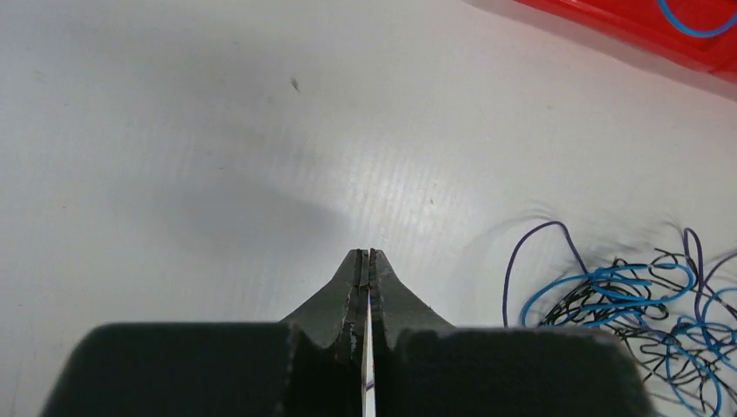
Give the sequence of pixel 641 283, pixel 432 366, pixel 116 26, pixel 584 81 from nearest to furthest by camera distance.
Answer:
pixel 432 366 → pixel 116 26 → pixel 584 81 → pixel 641 283

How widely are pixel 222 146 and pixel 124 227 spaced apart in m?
0.06

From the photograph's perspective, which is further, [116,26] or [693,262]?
[693,262]

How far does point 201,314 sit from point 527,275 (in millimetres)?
181

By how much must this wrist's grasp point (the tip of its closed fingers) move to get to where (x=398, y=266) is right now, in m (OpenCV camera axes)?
(0.017, 0.010, 0.053)

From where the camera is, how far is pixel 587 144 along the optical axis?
212mm

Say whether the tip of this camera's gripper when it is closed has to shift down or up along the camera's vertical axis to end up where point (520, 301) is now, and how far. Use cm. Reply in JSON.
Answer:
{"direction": "down", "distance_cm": 3.5}

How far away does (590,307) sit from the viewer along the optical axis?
0.23m

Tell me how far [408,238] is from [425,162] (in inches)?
1.63

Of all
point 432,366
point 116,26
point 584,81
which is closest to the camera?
point 432,366

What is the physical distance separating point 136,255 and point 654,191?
0.29 meters

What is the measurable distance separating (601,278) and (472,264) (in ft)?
0.29

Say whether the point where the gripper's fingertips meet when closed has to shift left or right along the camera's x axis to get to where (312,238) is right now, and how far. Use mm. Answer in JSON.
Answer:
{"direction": "left", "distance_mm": 28}

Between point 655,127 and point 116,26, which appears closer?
point 116,26

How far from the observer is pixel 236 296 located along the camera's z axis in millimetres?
188

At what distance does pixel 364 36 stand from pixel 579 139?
0.13 metres

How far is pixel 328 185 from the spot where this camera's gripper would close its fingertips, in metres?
0.05

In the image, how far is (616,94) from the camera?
210 millimetres

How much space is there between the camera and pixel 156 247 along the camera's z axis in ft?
0.58

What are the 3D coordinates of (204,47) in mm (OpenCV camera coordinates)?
(-74, -74, 166)

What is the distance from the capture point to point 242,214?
18.1cm

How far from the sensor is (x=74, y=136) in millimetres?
162

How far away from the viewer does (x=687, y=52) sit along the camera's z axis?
0.572 ft

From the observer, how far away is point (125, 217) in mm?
172

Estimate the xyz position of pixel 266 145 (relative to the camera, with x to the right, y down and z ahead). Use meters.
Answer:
(-0.049, -0.032, 0.178)

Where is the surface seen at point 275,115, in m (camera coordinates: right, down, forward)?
(-0.044, -0.046, 0.177)
